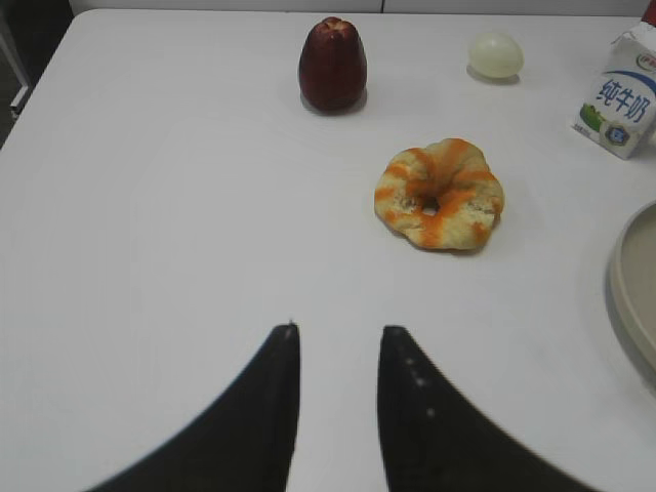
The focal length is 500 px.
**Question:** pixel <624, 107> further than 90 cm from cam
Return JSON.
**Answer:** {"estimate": false}

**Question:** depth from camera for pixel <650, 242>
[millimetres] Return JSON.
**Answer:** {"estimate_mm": 404}

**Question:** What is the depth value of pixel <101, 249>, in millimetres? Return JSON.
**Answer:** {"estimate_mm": 383}

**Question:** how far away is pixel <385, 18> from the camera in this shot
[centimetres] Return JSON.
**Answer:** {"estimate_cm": 62.9}

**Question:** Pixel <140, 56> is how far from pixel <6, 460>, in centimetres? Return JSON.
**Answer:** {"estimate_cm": 40.6}

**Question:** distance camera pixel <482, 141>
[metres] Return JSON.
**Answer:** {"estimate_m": 0.489}

